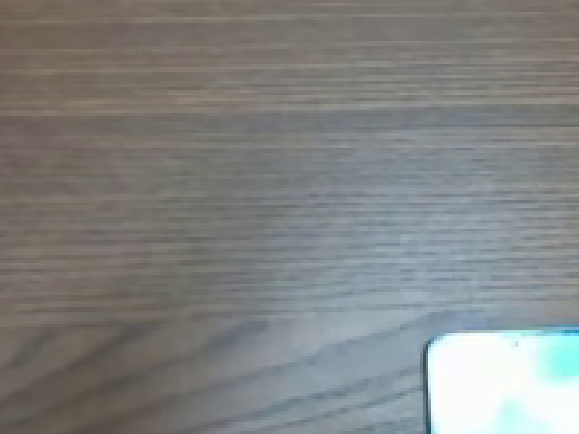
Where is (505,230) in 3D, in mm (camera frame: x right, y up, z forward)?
(97, -6, 412)

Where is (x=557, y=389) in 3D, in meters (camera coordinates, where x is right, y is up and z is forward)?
(0.114, -0.073, 0.388)

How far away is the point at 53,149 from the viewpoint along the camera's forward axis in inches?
16.26

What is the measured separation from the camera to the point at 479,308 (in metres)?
0.404

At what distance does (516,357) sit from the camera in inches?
15.37

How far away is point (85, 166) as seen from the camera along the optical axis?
41.2cm

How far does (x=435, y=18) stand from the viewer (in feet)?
1.417

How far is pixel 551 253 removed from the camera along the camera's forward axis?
41.0 centimetres

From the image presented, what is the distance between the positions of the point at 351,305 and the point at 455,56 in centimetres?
12.5

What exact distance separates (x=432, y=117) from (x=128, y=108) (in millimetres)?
132

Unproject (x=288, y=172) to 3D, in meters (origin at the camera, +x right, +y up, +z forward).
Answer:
(0.001, 0.020, 0.414)

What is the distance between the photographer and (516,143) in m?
0.421

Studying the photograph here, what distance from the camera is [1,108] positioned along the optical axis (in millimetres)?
416

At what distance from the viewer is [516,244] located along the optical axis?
1.348 feet

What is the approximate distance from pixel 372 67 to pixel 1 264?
176mm
